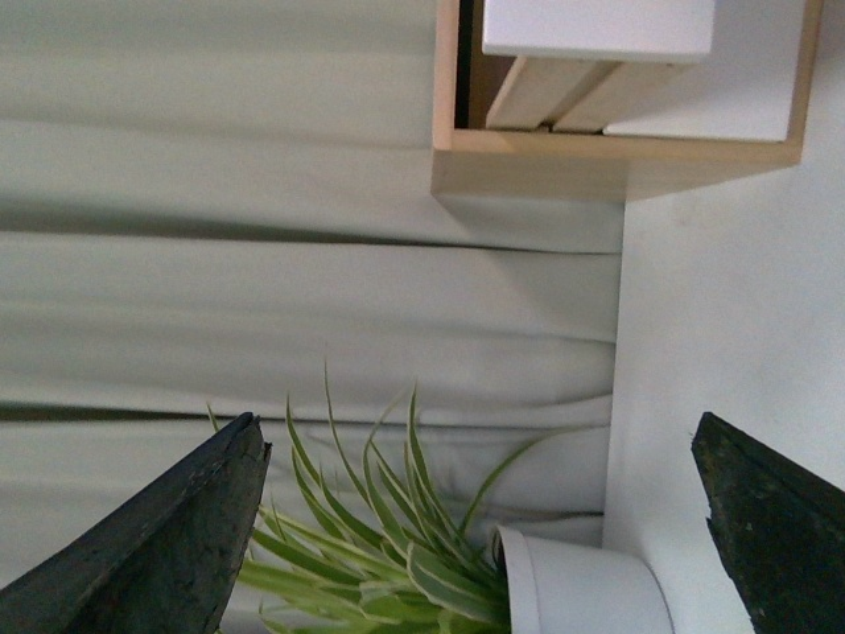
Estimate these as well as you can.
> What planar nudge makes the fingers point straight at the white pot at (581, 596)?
Right: 12.2 cm and down: 34.5 cm
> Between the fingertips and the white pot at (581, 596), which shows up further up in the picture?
The fingertips
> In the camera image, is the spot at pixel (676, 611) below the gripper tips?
Yes
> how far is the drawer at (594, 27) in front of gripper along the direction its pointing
12.4 cm
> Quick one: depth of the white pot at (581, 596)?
43.4 cm
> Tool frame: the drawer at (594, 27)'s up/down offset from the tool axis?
Up: 6.6 cm
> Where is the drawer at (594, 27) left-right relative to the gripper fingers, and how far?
Right: 4.8 cm
